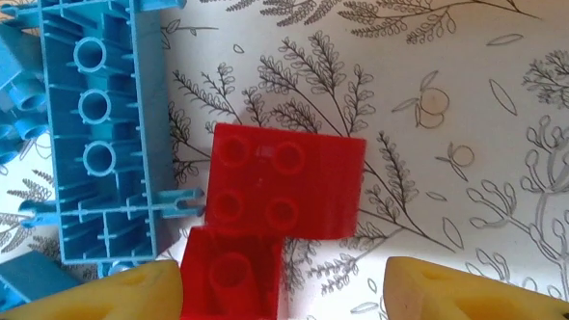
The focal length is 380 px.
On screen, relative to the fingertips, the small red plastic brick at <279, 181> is higher.
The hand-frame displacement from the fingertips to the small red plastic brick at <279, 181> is 0.1cm to the left, 1.1cm up and 2.6cm forward.
